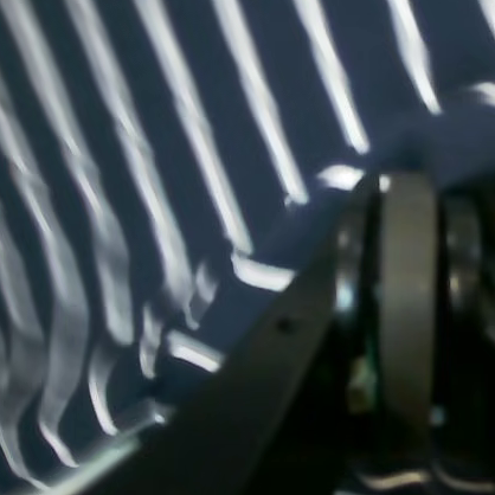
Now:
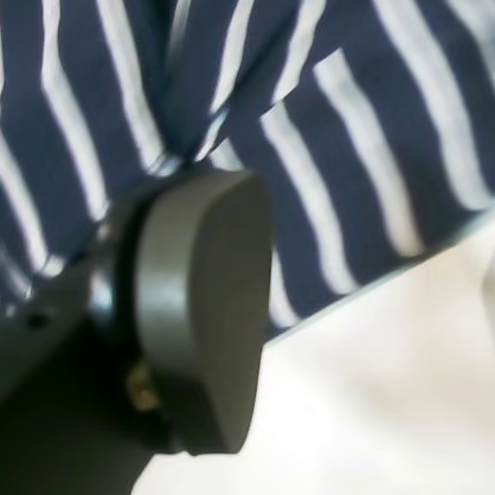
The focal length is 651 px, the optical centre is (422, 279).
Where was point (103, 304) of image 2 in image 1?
on the gripper
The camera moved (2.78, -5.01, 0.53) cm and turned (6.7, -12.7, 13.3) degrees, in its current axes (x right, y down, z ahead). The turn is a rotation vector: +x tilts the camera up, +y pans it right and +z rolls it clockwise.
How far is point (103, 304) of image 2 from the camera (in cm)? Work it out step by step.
Same point in image 1: it moves with the camera, so can't triangulate
Depth ~ 7.9 cm
